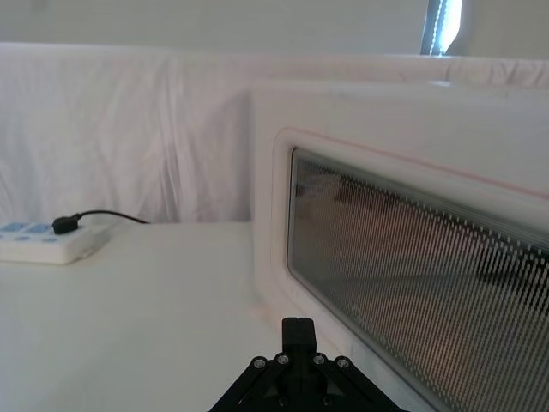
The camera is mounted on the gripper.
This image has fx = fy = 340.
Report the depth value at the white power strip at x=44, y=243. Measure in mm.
approximately 473 mm
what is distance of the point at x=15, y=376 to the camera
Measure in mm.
approximately 300 mm
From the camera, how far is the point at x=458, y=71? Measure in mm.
approximately 665 mm
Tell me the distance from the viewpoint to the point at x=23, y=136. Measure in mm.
approximately 613 mm
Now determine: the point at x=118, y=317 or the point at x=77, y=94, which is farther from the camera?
the point at x=77, y=94
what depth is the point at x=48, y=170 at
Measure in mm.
approximately 638 mm
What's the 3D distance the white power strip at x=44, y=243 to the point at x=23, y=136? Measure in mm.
approximately 264 mm
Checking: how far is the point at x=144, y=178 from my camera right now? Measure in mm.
approximately 666 mm
